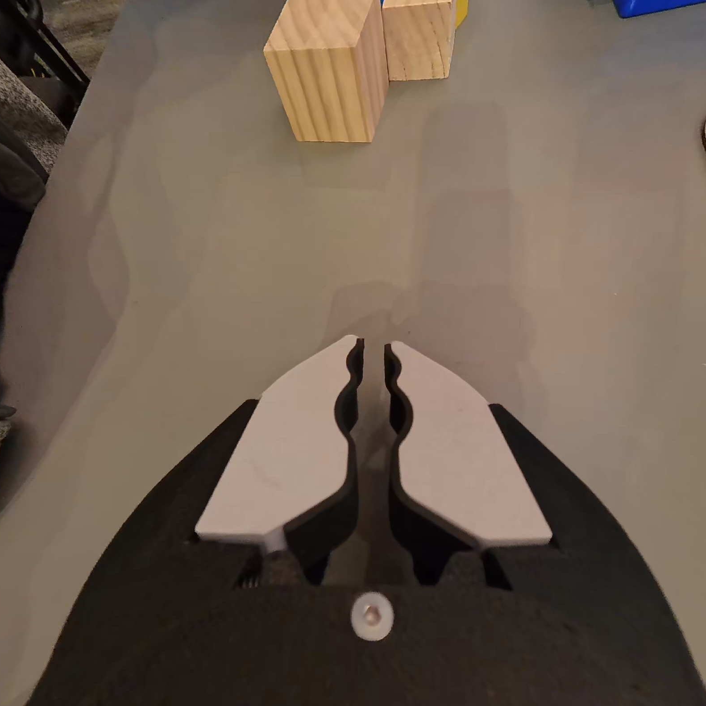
Input: Given the point at [254, 21] and the point at [413, 511], return the one farther from the camera. Reply in plain English.
Output: Out of the point at [254, 21] and the point at [413, 511], the one further from the camera is the point at [254, 21].
Input: Given the point at [563, 413] and the point at [488, 579], return the one farther from the camera. Reply in plain English.
Output: Out of the point at [563, 413] and the point at [488, 579], the one further from the camera is the point at [563, 413].
Input: Given the point at [628, 563] and the point at [249, 76], return the one farther from the camera. Reply in plain English.
Output: Out of the point at [628, 563] and the point at [249, 76], the one further from the camera is the point at [249, 76].
Input: Please tell me the depth of the point at [678, 20] as seen from the camera. Reply in plain English.
Output: The camera's distance to the point at [678, 20] comes out to 209 millimetres.
Input: How far is the point at [678, 20] located from the point at [254, 21]? Reply in plain English.
Output: In the real scene, the point at [678, 20] and the point at [254, 21] are separated by 295 millimetres, point to point.
Input: How far would I have to move to get from the point at [628, 563] to the point at [249, 76] in a straight line? Reply in plain English.
Output: The distance from the point at [628, 563] to the point at [249, 76] is 346 millimetres.
